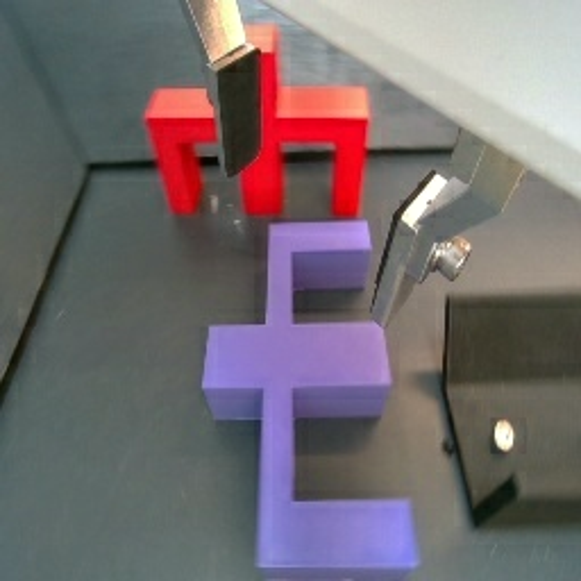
> Which one is more distant from the lens: the spot at pixel x=141, y=178 or the spot at pixel x=239, y=355? Return JSON.
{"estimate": "spot at pixel x=141, y=178"}
> I need to know which of the spot at pixel x=287, y=475 and the spot at pixel x=32, y=489 is farther from the camera. Return JSON.
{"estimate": "spot at pixel x=32, y=489"}
> Please report the distance between the lens and the spot at pixel x=19, y=523. Measure in m. Return JSON.
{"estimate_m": 0.188}
> Find the real distance, not the image one, between the spot at pixel x=107, y=520 and the spot at pixel x=239, y=355. Measure in m. Return JSON.
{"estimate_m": 0.095}
> The spot at pixel x=19, y=523 to the spot at pixel x=32, y=489, how far, in m? Return JSON.
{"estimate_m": 0.013}
> How far is the spot at pixel x=107, y=520 from where the picture was taken, in m? Return JSON.
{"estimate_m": 0.187}
> What's the depth of the spot at pixel x=563, y=350 in this frame, in m? Return JSON.
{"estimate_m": 0.203}
